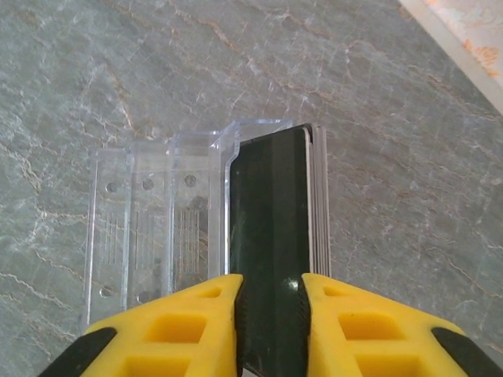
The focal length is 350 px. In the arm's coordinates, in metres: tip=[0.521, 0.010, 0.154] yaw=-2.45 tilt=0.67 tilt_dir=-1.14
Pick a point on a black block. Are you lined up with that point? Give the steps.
Black block: at (269, 206)
Going straight down, the gripper lands at: (256, 275)
Gap right in the image: about 0.004 m
Gap up in the image: about 0.024 m
Image right, in the arm's axes = (cos(yaw), sin(yaw)) = (cos(-2.45), sin(-2.45)) = (-0.770, -0.638)
Image up, in the arm's axes = (-sin(yaw), cos(yaw)) = (0.638, -0.770)
Move = gap right * image right + gap up * image up = 0.004 * (-0.770, -0.638) + 0.024 * (0.638, -0.770) = (0.012, -0.021) m
Goal = tip + move = (0.521, 0.010) + (0.012, -0.021) = (0.533, -0.011) m
Distance to move = sqrt(0.012^2 + (-0.021)^2) = 0.024 m
Lined up (within 0.02 m)? 0.024 >= 0.02, so no
